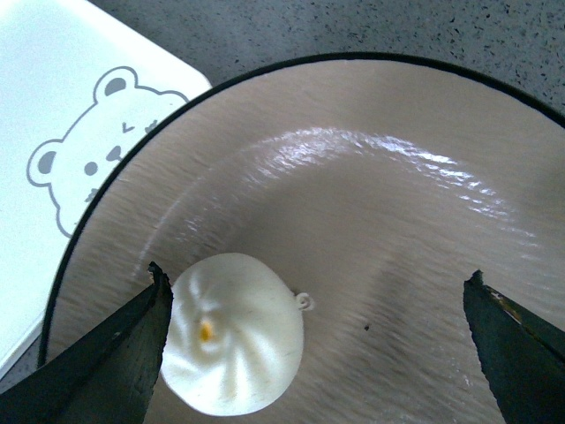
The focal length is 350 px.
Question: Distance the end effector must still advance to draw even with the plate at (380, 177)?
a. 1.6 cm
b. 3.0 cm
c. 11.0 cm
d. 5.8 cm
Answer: d

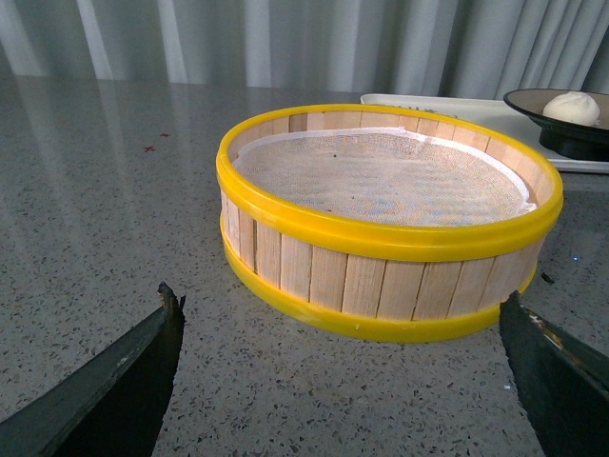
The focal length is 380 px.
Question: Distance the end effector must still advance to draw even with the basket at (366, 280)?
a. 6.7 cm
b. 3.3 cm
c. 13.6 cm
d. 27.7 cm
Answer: a

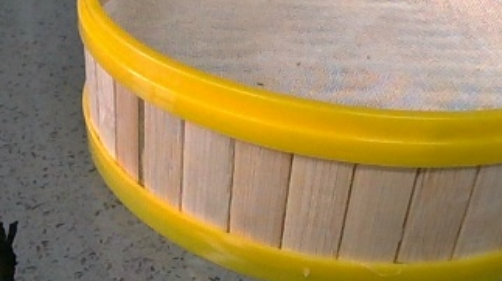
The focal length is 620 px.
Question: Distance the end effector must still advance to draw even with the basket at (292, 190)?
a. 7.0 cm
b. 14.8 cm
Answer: a

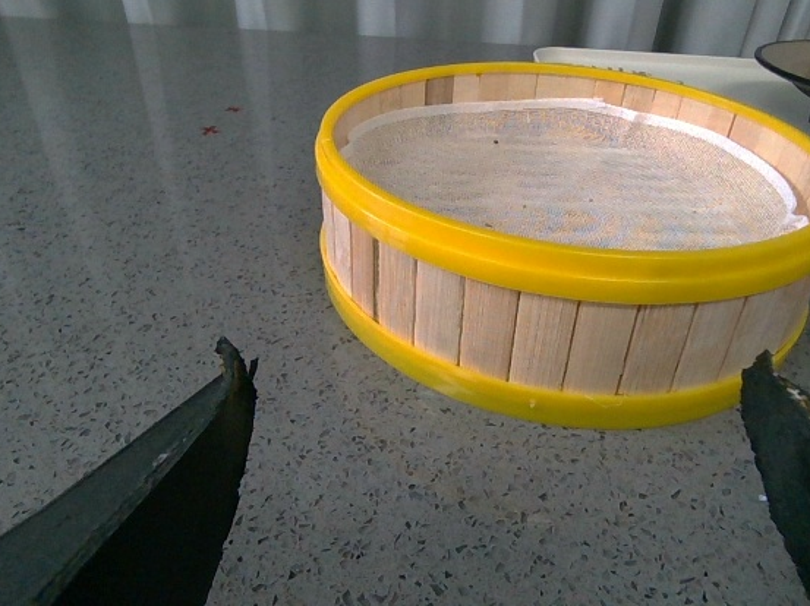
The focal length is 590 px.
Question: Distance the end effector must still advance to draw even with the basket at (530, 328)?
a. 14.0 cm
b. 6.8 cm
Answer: b

